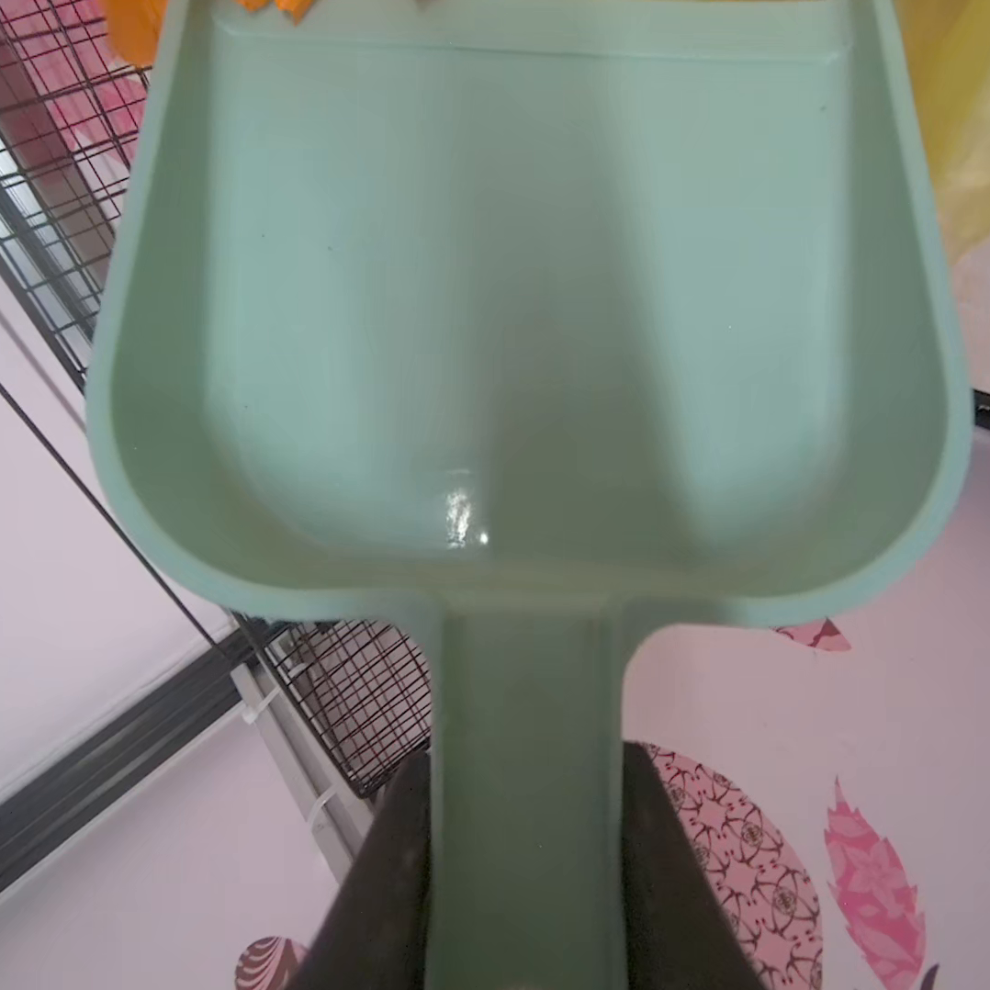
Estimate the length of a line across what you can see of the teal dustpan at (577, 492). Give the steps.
True size: about 12.4 cm
Opposite edges: (109, 497), (957, 489)
Size in the image = sqrt((957 - 109)^2 + (497 - 489)^2) = 848 px
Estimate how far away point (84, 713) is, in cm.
40.9
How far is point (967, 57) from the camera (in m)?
0.107
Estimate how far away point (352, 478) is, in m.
0.123
